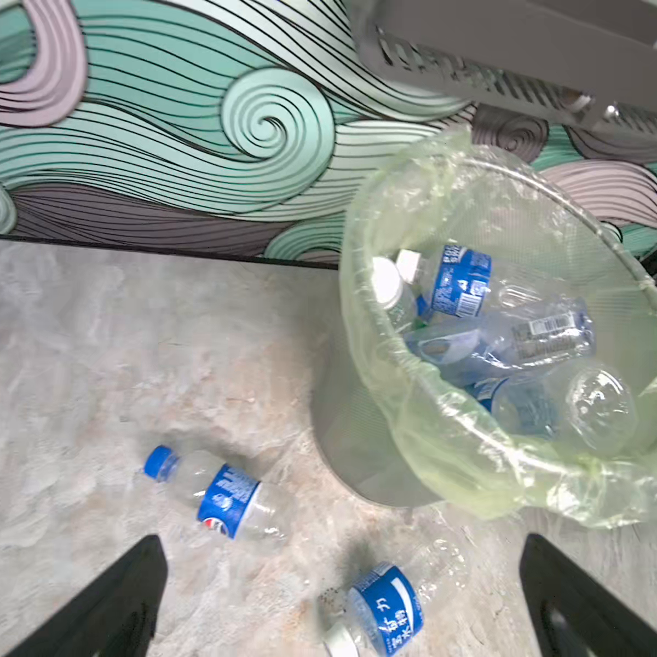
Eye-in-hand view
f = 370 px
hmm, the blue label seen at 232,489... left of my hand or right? left
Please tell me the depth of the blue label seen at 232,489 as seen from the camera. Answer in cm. 35.6 cm
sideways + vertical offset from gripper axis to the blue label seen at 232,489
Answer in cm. left: 10.4 cm, then down: 19.4 cm
